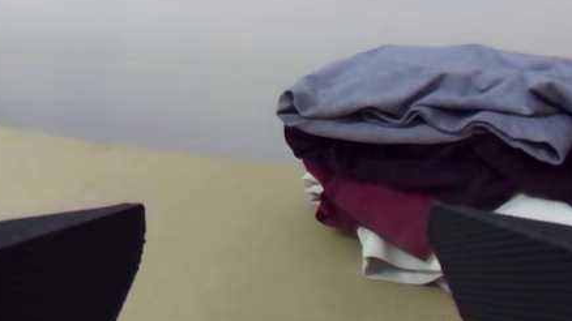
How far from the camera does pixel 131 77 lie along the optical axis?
64.1 cm

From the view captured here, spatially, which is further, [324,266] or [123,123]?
[123,123]

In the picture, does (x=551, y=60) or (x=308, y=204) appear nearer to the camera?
(x=551, y=60)

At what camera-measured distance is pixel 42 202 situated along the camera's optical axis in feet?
1.388

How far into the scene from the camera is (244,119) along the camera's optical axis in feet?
2.099

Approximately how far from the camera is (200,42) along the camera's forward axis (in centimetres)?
61.1

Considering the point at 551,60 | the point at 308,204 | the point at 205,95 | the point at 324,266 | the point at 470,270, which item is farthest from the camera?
the point at 205,95

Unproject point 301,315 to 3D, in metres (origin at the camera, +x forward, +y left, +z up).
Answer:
(0.300, -0.010, -0.108)

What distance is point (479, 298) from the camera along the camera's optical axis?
8.4 cm

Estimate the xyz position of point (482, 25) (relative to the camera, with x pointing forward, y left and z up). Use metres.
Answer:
(0.552, -0.270, 0.179)

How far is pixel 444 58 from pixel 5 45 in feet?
2.313

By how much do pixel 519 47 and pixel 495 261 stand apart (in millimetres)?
582

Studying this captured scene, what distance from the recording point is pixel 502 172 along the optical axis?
0.275m

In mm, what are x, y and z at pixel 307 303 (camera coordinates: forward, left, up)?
(313, -15, -104)

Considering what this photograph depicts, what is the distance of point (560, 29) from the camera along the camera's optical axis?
0.536 m

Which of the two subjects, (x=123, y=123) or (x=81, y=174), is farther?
(x=123, y=123)

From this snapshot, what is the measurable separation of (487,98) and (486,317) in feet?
0.749

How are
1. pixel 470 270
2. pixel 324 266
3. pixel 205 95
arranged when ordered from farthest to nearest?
pixel 205 95, pixel 324 266, pixel 470 270

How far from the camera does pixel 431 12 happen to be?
1.826 feet

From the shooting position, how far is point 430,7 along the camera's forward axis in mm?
554

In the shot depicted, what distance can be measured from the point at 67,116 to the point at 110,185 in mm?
275

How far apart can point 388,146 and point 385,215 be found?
0.052 meters

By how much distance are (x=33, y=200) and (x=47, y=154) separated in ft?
0.492
